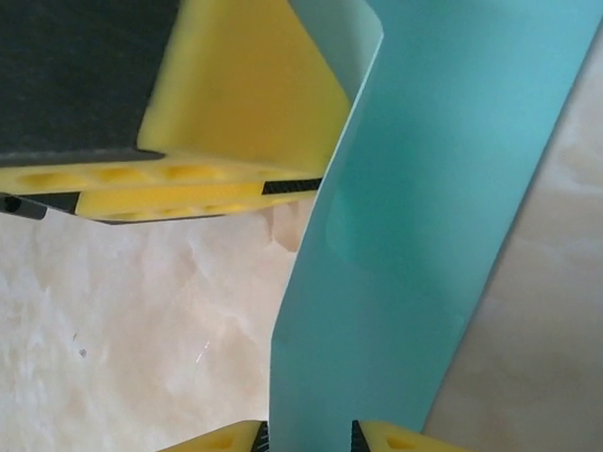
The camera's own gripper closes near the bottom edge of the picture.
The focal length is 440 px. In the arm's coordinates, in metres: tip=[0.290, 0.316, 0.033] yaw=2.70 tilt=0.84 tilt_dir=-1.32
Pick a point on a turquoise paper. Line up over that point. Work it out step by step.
Turquoise paper: pixel (469, 81)
Where the gripper would land: (363, 426)
Gap right in the image ≈ 0.032 m
Gap up in the image ≈ 0.082 m
Image right, in the arm's axes = (cos(yaw), sin(yaw)) = (cos(2.70), sin(2.70)) = (-0.904, 0.427)
Image up, in the arm's axes = (-sin(yaw), cos(yaw)) = (-0.427, -0.904)
Move = gap right * image right + gap up * image up = 0.032 * (-0.904, 0.427) + 0.082 * (-0.427, -0.904) = (-0.064, -0.060) m
New position = tip + move = (0.290, 0.316) + (-0.064, -0.060) = (0.226, 0.256) m
Distance to move = sqrt((-0.064)^2 + (-0.060)^2) = 0.088 m
Lined up to begin with (within 0.02 m)? 0.088 >= 0.02, so no
